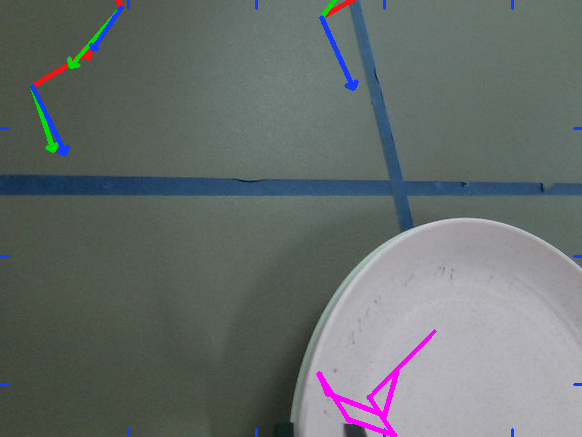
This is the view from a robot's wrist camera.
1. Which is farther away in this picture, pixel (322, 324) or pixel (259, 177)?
pixel (259, 177)
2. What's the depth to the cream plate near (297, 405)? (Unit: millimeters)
173
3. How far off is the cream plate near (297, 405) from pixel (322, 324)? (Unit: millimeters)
34
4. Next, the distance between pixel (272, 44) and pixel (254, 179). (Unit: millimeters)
95
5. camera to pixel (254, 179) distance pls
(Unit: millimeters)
232
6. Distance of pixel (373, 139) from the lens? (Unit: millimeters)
268
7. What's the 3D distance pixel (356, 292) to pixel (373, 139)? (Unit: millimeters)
114
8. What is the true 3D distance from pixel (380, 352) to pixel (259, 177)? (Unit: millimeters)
111
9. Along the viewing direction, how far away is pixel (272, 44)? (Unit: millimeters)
266
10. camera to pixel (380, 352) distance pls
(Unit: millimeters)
208
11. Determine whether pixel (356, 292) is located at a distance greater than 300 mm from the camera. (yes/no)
no
